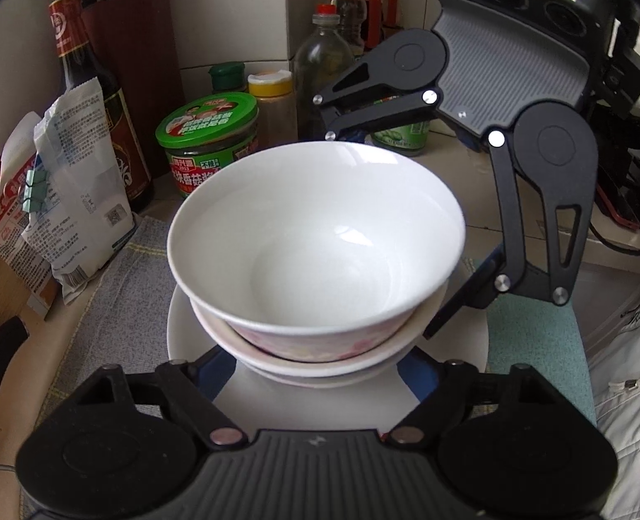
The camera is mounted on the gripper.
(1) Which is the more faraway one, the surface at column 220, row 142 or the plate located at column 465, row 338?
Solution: surface at column 220, row 142
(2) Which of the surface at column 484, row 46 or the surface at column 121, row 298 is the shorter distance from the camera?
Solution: surface at column 484, row 46
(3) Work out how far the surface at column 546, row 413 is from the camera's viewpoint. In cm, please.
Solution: 5.4
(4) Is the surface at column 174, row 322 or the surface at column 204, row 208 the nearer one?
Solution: surface at column 204, row 208
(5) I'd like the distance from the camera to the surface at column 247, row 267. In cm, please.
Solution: 13.4
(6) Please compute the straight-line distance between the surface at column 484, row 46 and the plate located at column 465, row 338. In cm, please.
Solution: 15.6
